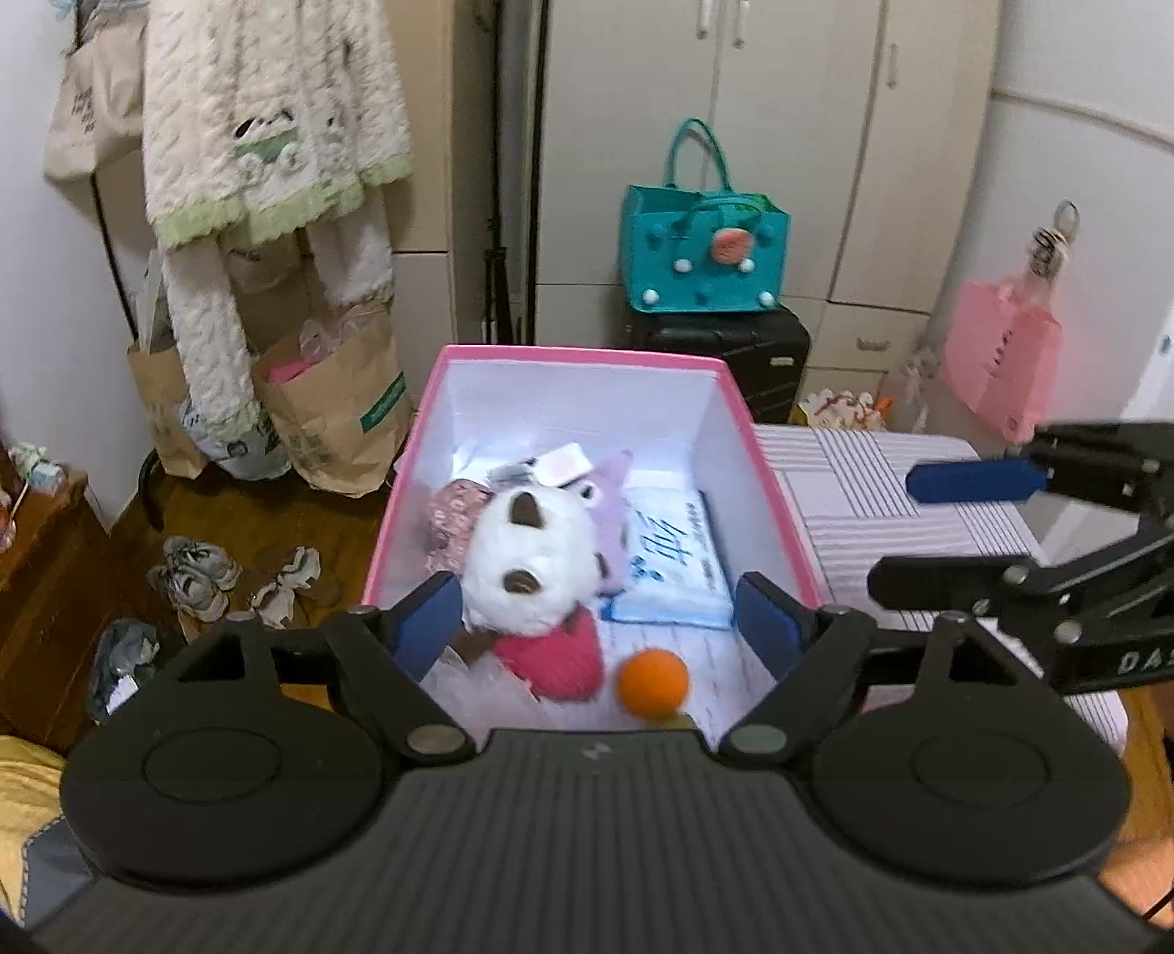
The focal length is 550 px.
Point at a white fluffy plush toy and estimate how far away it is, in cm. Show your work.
Location: (532, 564)
Edges: (522, 636), (546, 487)
Apparent span = sqrt((546 - 522)^2 + (636 - 487)^2) = 151 px
Actual span ≈ 7.9 cm
Depth = focal length * actual span / apparent span = 550 * 7.9 / 151 = 28.8 cm
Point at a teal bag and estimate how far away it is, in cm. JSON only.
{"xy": [682, 253], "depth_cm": 89.9}
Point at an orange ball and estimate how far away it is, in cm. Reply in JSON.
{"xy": [650, 680], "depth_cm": 27.1}
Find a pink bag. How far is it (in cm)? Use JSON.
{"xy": [1000, 362], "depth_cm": 89.8}
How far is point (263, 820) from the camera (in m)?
0.04
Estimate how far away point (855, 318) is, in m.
1.22
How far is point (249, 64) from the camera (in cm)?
49.4
